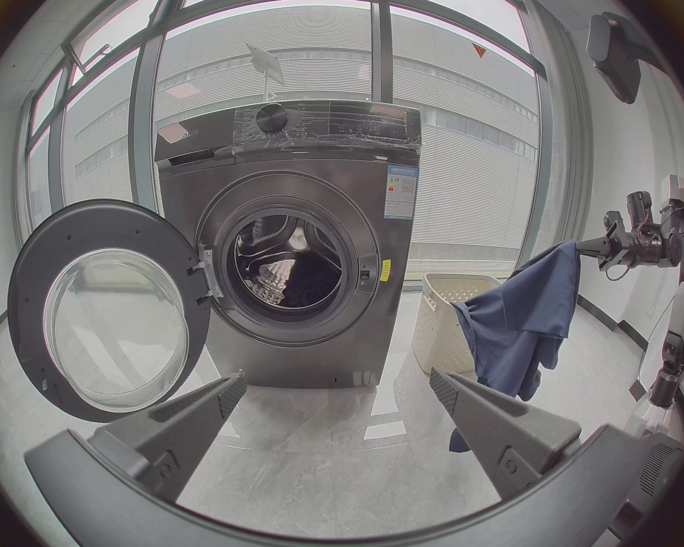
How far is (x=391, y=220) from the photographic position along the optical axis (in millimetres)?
403

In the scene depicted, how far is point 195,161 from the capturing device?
1.024ft

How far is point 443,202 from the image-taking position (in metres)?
1.175

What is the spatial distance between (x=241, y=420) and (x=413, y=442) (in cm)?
55.4

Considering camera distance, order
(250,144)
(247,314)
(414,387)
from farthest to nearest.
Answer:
(414,387)
(247,314)
(250,144)

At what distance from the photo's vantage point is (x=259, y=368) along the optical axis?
57.3cm

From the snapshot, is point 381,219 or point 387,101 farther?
point 387,101

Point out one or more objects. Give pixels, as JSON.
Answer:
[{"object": "glass window", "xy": [111, 310]}]

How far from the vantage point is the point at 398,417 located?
548 millimetres

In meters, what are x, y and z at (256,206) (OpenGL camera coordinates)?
(-0.178, 0.141, -0.378)

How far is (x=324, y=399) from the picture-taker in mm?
611

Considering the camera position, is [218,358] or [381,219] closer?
[381,219]

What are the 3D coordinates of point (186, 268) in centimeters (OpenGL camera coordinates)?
(-33.3, 1.1, -34.9)

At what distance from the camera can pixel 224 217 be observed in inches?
14.92

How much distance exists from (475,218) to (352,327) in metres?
1.312

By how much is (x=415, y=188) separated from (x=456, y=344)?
0.560m

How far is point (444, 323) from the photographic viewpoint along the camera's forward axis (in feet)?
1.959

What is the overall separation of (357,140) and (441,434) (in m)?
0.833
